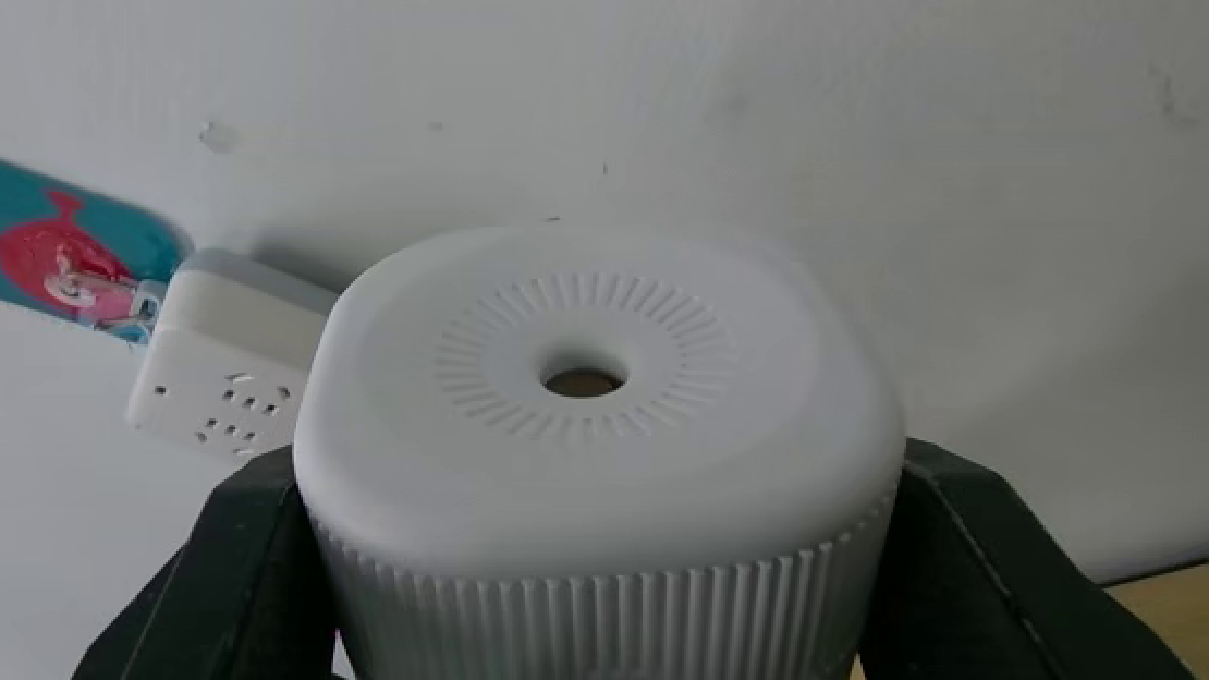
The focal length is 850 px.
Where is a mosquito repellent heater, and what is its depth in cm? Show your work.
Location: (595, 454)
Edges: (314, 523), (885, 523)
Apparent size = 885 - 314 = 571 px
Real size: about 4.9 cm
Depth = focal length * real size / apparent size = 850 * 4.9 / 571 = 7.3 cm
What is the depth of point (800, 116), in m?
0.185
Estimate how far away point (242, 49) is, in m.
0.189
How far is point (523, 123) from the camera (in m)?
0.197
